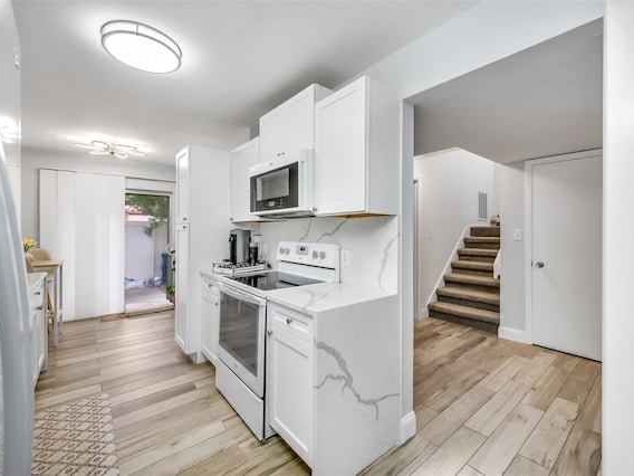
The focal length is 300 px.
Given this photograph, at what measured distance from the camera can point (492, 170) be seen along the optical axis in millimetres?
6264

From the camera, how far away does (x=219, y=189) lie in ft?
9.91

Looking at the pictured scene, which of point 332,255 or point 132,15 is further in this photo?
point 332,255

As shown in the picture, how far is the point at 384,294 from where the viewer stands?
1759mm

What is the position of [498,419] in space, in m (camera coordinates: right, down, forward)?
(1.23, 1.23, 2.00)

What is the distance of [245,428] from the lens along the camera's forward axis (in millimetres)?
1895

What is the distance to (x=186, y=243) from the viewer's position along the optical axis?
290 cm

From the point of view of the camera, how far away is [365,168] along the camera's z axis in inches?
61.4

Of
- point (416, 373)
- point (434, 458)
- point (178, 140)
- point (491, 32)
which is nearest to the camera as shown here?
point (491, 32)

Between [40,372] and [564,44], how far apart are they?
13.8 ft

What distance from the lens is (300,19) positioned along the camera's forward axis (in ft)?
5.09

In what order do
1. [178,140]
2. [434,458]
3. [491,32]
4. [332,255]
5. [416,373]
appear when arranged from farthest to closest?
[178,140]
[416,373]
[332,255]
[434,458]
[491,32]

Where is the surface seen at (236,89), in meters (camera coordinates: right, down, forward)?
(-0.64, -1.16, 2.33)

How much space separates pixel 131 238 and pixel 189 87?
3691 millimetres

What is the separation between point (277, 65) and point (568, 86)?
1.74 m

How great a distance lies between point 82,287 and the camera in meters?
4.31

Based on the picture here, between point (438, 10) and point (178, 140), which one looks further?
point (178, 140)

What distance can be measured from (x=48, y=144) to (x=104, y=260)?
170 cm

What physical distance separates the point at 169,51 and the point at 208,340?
2.25 meters

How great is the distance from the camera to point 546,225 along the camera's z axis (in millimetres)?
3169

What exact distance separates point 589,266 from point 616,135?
287 centimetres

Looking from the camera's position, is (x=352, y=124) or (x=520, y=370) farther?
(x=520, y=370)

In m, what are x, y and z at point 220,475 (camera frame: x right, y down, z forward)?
(-0.50, 1.23, 1.53)
